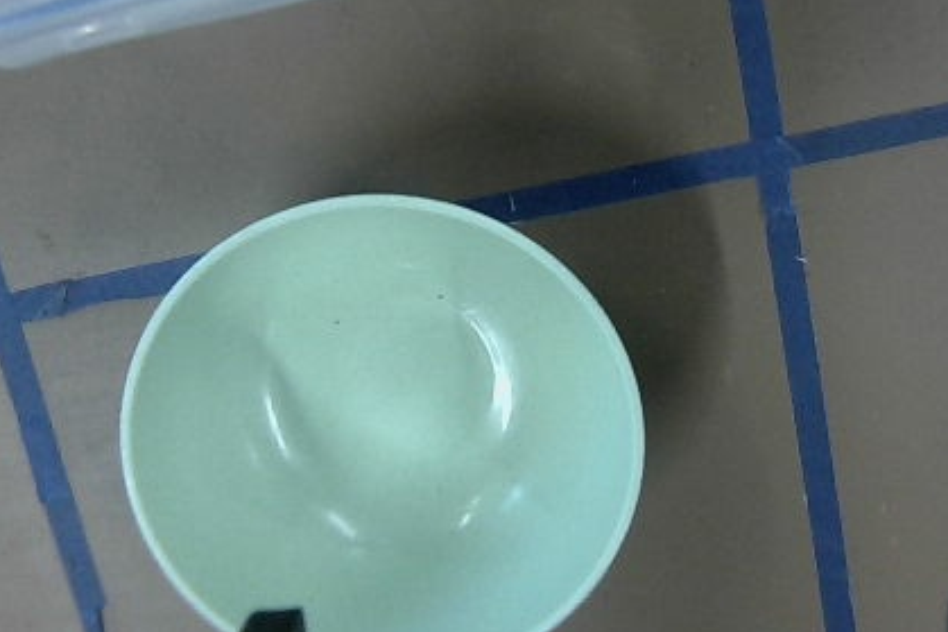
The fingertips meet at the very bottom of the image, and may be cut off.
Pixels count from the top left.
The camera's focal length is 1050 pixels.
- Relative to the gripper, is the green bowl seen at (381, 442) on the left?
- Yes
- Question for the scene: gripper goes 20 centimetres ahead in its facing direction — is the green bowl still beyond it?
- No
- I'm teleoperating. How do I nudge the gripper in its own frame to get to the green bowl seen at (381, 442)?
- Left by 6.3 centimetres; down by 2.2 centimetres; forward by 16.7 centimetres
